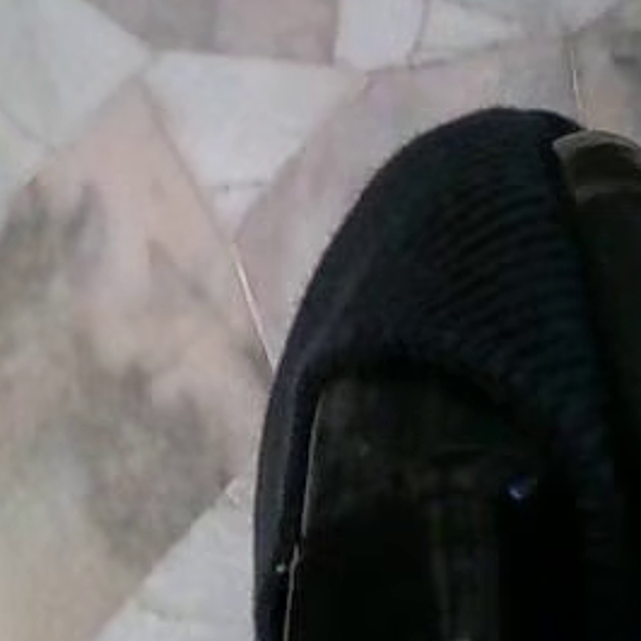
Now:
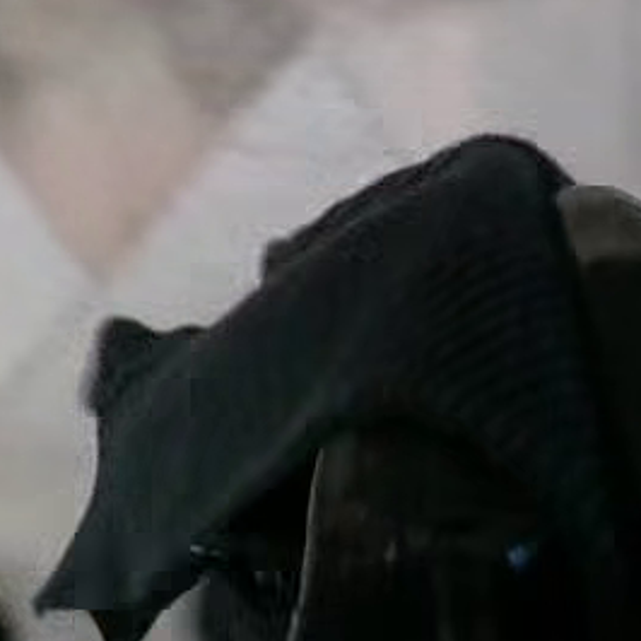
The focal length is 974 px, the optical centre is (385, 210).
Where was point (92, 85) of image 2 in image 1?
[8, 525]
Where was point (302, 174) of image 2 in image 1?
out of view
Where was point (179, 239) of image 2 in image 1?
out of view
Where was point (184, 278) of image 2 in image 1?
out of view
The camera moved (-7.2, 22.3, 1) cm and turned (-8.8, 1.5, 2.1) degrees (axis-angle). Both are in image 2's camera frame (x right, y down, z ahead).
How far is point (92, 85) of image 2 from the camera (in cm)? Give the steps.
In image 1: (8, 525)
Lens distortion: small
Corrected for the turn = (8, 525) rotated by (8.8, -1.5, -2.1) degrees = (2, 382)
Disparity in y = 382 - 85 = 297 px
Pixels from centre = 382 - 210 = 172 px
Depth = (focal length · move down - pixels from centre · move ahead) / disparity = (974 · 22.3 - 172 · 1) / 297 = (21720.2 - 172) / 297 = 21548.2 / 297 = 72.6 cm
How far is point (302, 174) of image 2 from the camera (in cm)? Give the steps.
In image 1: out of view, so can't triangulate
Depth ≈ 69.1 cm
